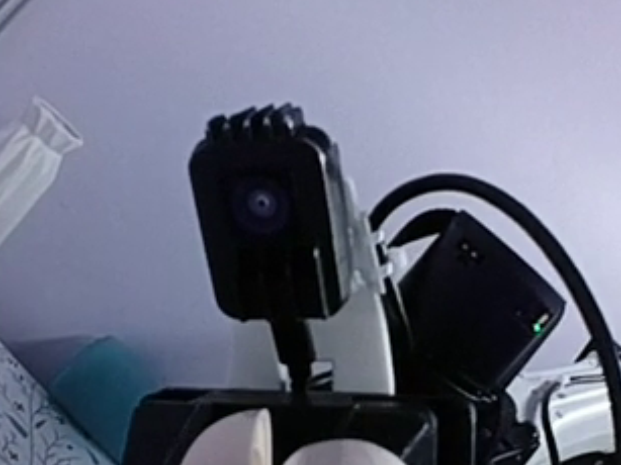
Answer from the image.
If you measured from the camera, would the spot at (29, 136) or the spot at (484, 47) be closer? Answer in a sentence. Of the spot at (29, 136) and the spot at (484, 47), the lower depth value goes to the spot at (29, 136).
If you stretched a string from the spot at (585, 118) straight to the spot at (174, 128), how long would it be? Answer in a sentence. The distance from the spot at (585, 118) to the spot at (174, 128) is 47.9 cm.
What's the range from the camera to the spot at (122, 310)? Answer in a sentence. The spot at (122, 310) sits 77.6 cm from the camera.
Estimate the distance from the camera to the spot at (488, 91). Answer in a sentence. The camera sees the spot at (488, 91) at a depth of 77.4 cm.
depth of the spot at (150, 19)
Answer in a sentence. The spot at (150, 19) is at a depth of 78.4 cm.
